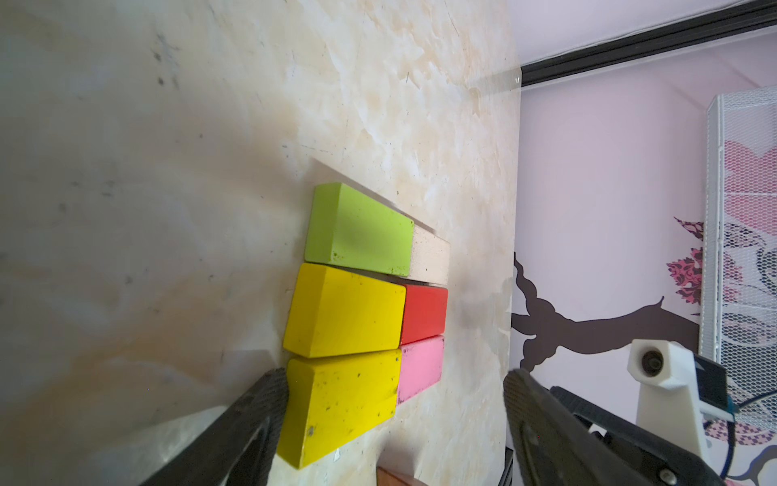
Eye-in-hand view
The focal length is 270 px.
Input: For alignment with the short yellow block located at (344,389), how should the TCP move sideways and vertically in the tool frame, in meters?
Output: 0.018 metres left, 0.009 metres down.
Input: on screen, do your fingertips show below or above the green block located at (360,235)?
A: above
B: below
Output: B
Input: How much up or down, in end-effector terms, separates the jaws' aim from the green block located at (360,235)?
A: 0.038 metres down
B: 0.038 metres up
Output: B
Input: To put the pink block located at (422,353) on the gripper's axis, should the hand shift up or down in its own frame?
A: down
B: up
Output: A
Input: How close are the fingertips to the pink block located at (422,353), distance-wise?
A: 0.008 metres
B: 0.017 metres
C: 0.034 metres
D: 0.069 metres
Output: D
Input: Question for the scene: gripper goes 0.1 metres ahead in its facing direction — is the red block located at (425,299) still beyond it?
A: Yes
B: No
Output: B
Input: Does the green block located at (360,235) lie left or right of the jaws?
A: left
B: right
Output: A
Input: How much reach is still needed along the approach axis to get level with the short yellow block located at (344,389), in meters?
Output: 0.005 metres.
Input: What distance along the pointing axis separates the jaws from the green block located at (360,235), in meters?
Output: 0.035 metres.
